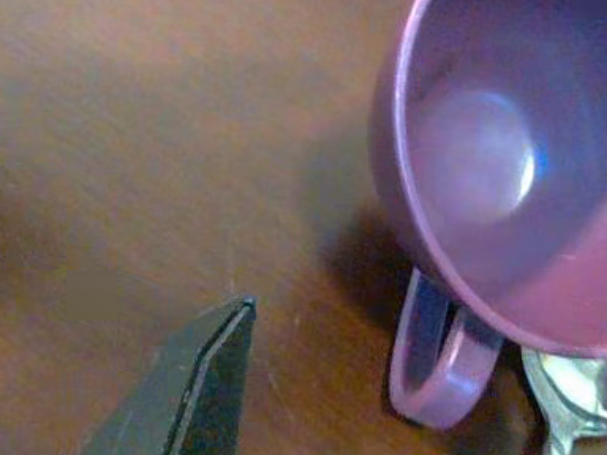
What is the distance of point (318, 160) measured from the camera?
0.734ft

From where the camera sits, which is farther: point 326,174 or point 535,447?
point 326,174

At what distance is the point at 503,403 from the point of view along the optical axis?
18.6cm

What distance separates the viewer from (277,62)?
0.813ft

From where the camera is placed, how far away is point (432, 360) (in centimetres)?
16.4

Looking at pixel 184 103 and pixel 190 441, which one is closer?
pixel 190 441

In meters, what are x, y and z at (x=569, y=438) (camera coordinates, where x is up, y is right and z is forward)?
(-0.062, 0.078, 0.179)

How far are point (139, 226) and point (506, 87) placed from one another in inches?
4.77

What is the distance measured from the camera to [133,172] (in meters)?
0.202

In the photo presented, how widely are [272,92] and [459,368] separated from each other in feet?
0.427

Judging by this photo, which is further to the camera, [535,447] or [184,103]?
[184,103]

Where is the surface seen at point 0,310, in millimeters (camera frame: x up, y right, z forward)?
(-21, -75, 168)

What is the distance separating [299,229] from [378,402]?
2.35 inches

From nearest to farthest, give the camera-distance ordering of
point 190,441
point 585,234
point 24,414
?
1. point 190,441
2. point 24,414
3. point 585,234

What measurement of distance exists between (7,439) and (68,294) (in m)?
0.039

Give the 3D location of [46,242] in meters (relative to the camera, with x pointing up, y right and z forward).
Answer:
(-0.004, -0.070, 0.182)

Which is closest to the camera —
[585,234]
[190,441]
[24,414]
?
[190,441]

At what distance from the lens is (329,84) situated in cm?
24.8

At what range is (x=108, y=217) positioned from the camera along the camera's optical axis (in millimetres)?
191

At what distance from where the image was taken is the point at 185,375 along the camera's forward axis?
84mm

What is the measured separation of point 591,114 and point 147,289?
145 millimetres

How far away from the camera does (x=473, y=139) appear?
200mm

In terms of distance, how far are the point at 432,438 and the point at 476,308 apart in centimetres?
5.6
